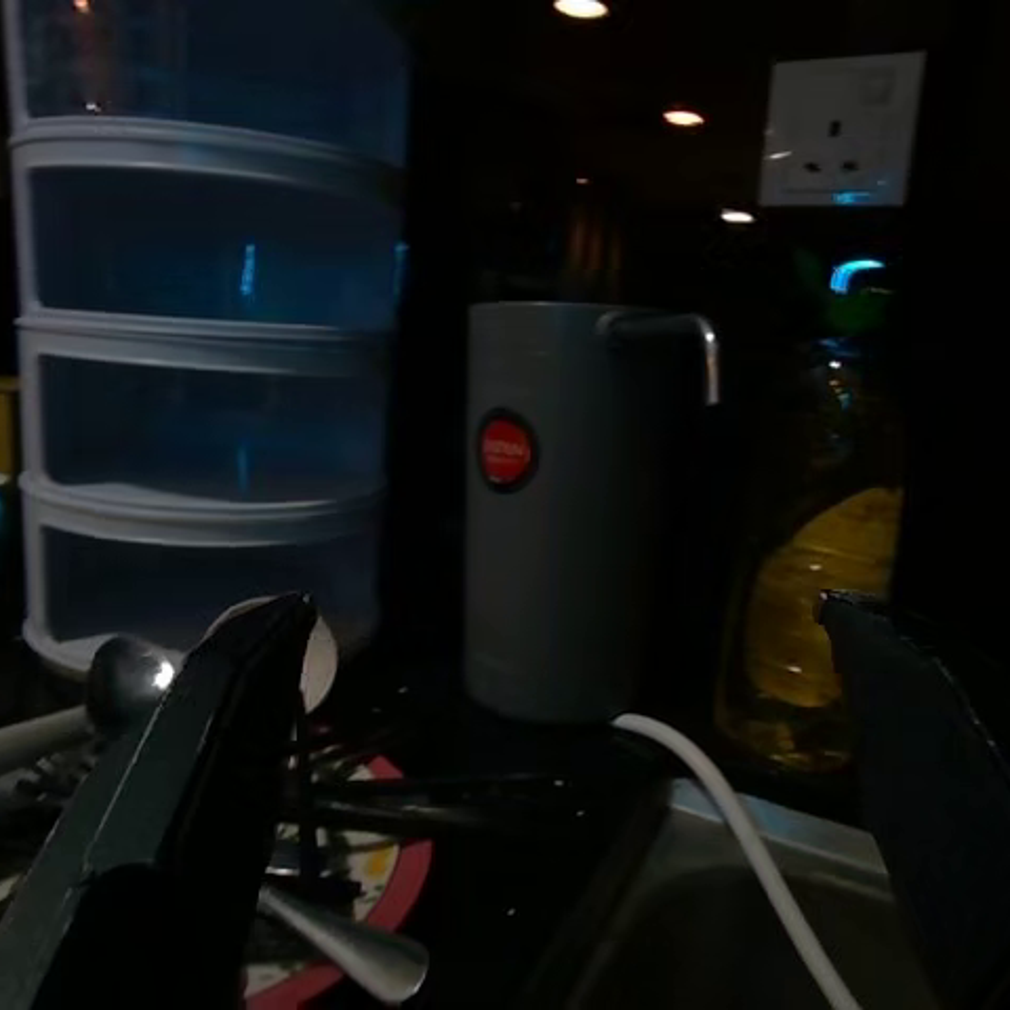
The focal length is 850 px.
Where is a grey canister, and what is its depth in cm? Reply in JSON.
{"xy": [552, 508], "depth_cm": 46.9}
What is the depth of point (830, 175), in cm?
48.9
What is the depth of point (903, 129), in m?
0.471
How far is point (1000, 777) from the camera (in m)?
0.072
